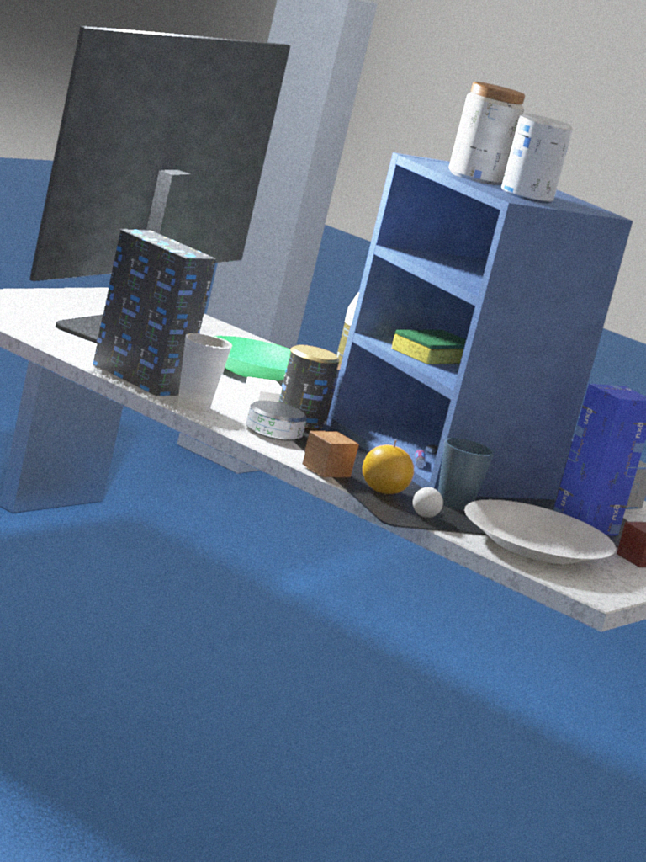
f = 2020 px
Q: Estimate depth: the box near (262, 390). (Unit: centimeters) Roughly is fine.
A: 306 cm
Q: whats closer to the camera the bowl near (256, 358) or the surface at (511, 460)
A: the surface at (511, 460)
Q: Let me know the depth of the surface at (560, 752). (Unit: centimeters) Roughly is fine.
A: 367 cm
